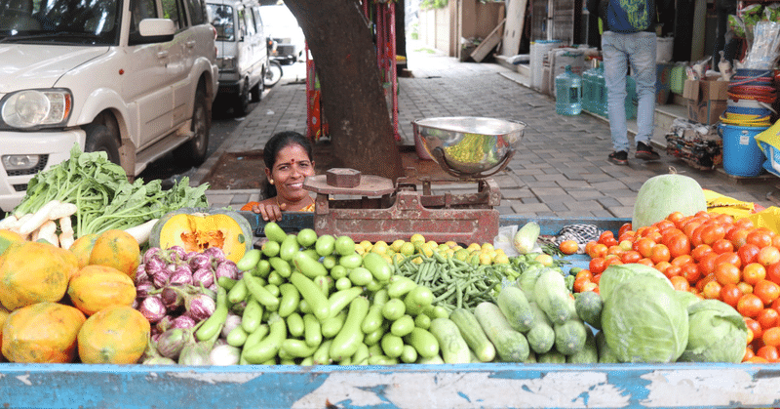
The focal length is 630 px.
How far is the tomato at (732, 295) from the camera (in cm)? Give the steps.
Edge pixels: (721, 288), (740, 298)
Actual span: about 7.5 cm
Apparent span = sqrt((740 - 721)^2 + (298 - 288)^2) = 21 px
Depth = focal length * actual span / apparent span = 630 * 7.5 / 21 = 225.0 cm
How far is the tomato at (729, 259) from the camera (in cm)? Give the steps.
Edge pixels: (715, 261), (741, 264)
Actual span: about 9.7 cm
Apparent span = sqrt((741 - 715)^2 + (264 - 261)^2) = 26 px
Depth = focal length * actual span / apparent span = 630 * 9.7 / 26 = 235.0 cm
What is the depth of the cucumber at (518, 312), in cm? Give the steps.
Edge pixels: (503, 286), (528, 331)
Actual span: about 15.2 cm
Apparent span = sqrt((528 - 503)^2 + (331 - 286)^2) = 51 px
Depth = focal length * actual span / apparent span = 630 * 15.2 / 51 = 187.8 cm
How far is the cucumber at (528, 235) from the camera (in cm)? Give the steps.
Edge pixels: (527, 222), (526, 253)
Actual span: about 14.7 cm
Apparent span = sqrt((527 - 526)^2 + (253 - 222)^2) = 31 px
Depth = focal length * actual span / apparent span = 630 * 14.7 / 31 = 298.7 cm
